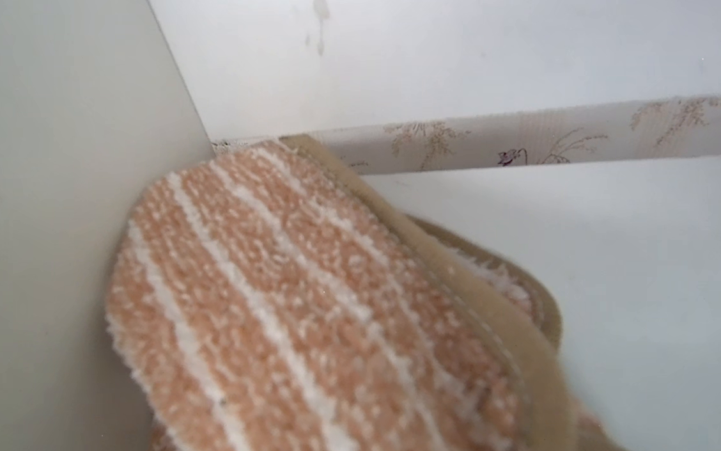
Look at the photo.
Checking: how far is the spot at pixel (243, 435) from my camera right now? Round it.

That's 0.07 m.

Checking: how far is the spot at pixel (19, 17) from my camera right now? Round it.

That's 0.07 m.

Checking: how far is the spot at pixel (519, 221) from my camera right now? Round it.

That's 0.12 m.

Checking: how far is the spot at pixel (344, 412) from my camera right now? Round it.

That's 0.07 m.

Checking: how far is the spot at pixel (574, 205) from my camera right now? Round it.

That's 0.12 m.

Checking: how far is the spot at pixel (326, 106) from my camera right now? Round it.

That's 0.12 m.

